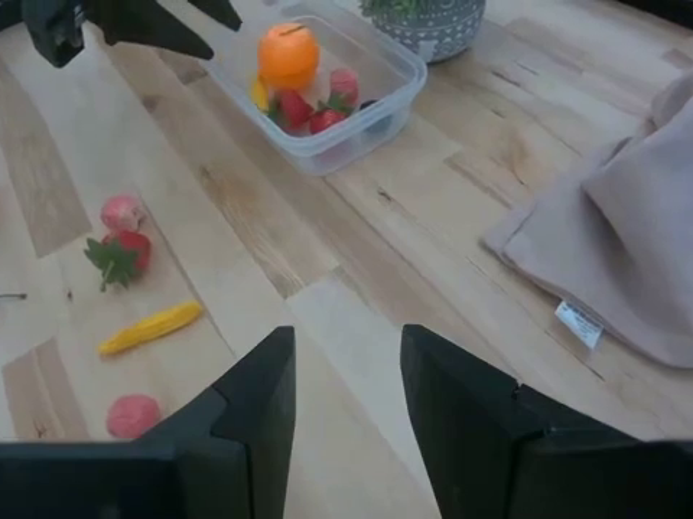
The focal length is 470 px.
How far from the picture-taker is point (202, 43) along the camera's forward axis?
1.091 feet

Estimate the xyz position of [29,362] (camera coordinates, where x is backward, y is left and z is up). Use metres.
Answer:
(-0.286, 0.206, -0.067)

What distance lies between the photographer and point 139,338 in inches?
11.12

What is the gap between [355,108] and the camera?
38.6 centimetres

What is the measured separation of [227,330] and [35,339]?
5.27 inches

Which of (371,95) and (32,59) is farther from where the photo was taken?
(32,59)

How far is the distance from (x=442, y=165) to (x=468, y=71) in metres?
0.11

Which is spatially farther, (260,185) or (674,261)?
(260,185)

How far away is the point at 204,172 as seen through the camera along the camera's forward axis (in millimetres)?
371

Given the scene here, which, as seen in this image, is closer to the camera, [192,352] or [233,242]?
[192,352]

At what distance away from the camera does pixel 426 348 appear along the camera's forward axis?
0.09 m

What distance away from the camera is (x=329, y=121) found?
0.35 meters

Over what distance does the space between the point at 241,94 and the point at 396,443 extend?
25.9cm

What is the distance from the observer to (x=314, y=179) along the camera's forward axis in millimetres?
355

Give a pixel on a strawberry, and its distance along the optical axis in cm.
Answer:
(119, 255), 29.6 cm

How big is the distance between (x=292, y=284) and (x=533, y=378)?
5.89 inches

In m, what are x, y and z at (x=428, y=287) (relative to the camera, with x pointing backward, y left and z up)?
(-0.295, -0.049, -0.017)

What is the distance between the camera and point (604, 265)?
27.6 centimetres
